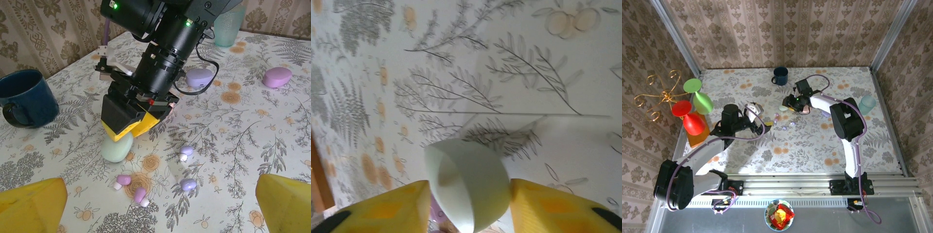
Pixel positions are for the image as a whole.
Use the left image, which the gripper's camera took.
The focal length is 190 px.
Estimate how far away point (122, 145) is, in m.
0.296
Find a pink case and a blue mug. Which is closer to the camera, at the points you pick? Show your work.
Pink case: pixel (277, 77), depth ≈ 39.7 cm
Blue mug: pixel (24, 99), depth ≈ 32.7 cm
Comparison: 32.7 < 39.7
Closer: blue mug
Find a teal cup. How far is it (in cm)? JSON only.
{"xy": [228, 24], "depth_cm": 50.1}
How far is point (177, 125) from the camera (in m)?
0.354
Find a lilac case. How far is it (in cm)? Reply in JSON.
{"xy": [199, 78], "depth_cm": 41.7}
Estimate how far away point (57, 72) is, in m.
0.545
